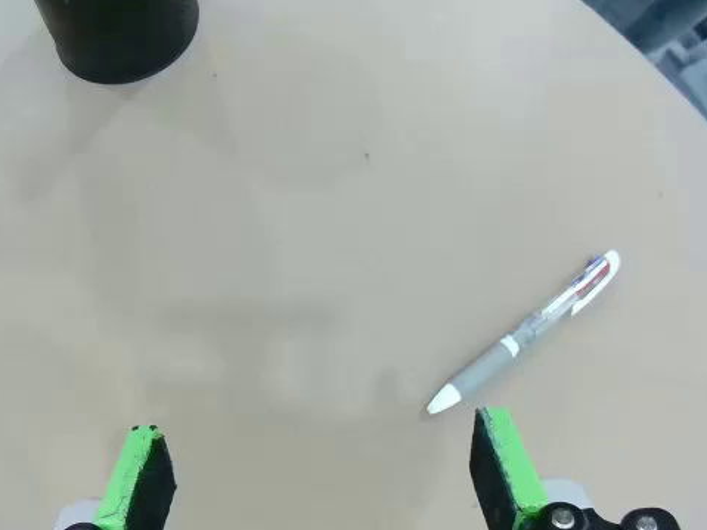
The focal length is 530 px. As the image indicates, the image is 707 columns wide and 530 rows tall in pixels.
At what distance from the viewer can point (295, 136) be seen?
26.1 centimetres

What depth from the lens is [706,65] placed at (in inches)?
57.70

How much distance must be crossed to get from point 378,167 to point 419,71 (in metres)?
0.065

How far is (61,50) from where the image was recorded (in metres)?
0.226

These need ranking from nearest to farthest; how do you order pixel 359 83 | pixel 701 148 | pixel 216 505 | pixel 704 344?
pixel 216 505
pixel 359 83
pixel 704 344
pixel 701 148

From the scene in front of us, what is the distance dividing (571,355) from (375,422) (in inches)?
4.57

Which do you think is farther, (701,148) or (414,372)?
(701,148)

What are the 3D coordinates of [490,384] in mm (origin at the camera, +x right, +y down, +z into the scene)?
(70, 60, 262)

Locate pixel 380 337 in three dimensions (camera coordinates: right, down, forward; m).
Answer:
(0.013, 0.034, 0.253)

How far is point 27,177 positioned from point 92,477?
0.150 meters

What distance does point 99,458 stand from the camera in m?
0.216

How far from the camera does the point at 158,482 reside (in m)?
0.117

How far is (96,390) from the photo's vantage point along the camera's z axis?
8.69 inches

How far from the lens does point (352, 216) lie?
0.260 m

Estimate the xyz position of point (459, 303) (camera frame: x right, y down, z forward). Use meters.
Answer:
(0.053, 0.019, 0.265)

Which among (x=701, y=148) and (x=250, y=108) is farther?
(x=701, y=148)

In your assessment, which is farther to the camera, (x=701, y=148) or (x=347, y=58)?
(x=701, y=148)

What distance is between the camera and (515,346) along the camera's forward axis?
264 millimetres

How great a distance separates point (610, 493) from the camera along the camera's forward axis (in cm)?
26.8

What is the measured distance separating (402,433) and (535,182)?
0.504ft

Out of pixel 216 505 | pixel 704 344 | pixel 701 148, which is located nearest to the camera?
pixel 216 505

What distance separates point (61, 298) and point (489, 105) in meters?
0.246

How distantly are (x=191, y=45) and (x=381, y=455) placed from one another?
0.230 meters
